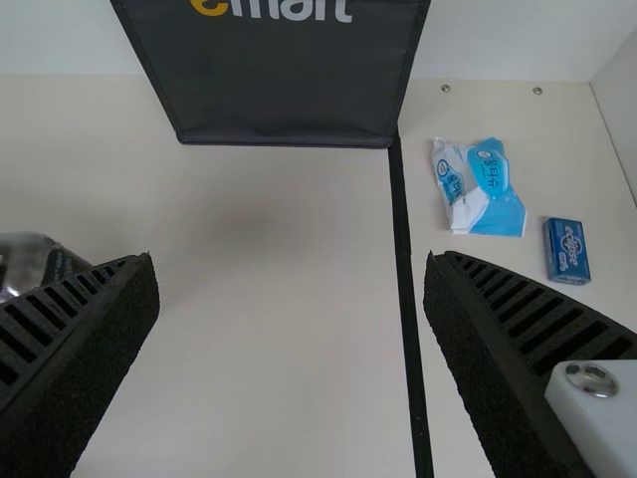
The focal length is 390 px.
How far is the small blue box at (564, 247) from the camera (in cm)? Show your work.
Physical size: about 7.8 cm
Opposite edges: (561, 219), (570, 283)
Size in pixels = sqrt((570 - 561)^2 + (283 - 219)^2) = 65 px
Distance = focal length * physical size / size in pixels = 390 * 7.8 / 65 = 46.8 cm
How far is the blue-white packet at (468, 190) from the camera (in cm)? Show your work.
Physical size: about 7.9 cm
Opposite edges: (443, 197), (509, 179)
Size in pixels = sqrt((509 - 443)^2 + (197 - 179)^2) = 68 px
Distance = focal length * physical size / size in pixels = 390 * 7.9 / 68 = 45.3 cm
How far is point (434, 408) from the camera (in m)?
0.40
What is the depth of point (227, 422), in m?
0.39
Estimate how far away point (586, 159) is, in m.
0.54
